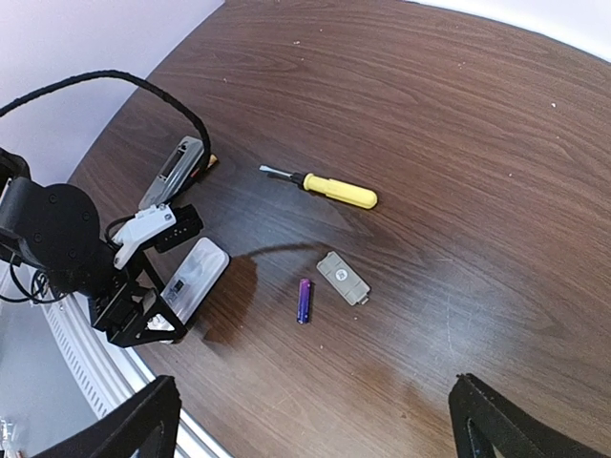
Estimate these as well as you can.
Is the point at <515, 306> at less than 620 millimeters from the camera?
Answer:
yep
In three-dimensional space, how far apart are the point at <305, 97> and the point at <404, 55>? Give it in millimeters.
Answer:
159 millimeters
Give me the depth of the point at <305, 97>. Give it in millimeters.
Answer:
431 millimeters
Estimate how far the point at <443, 24> lies from the point at <300, 436> in the physical scene. Give it in millimeters.
Answer:
591 millimeters
What's the camera's distance to the point at <41, 301>? Give it in millimeters.
Answer:
450 millimeters
Farther one, the point at <404, 55> or the point at <300, 436>?
Answer:
the point at <404, 55>
